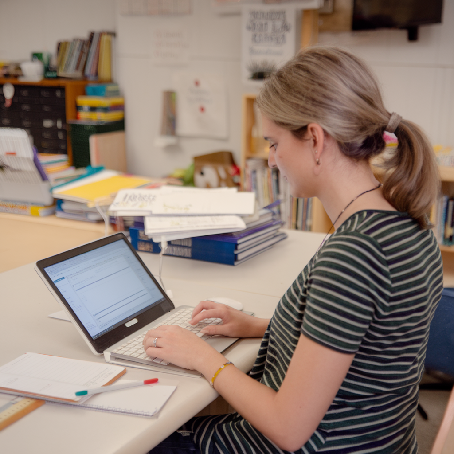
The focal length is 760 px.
| camera range to the laptop | 1.30 m |
| camera range to the blue hardcover book at (205, 250) | 1.69 m |
| camera range to the white papers at (182, 202) | 1.76 m |
| camera range to the spiral notebook at (129, 399) | 1.10 m |
| camera range to the laptop keyboard | 1.34 m |
| camera range to point (85, 365) | 1.18 m |
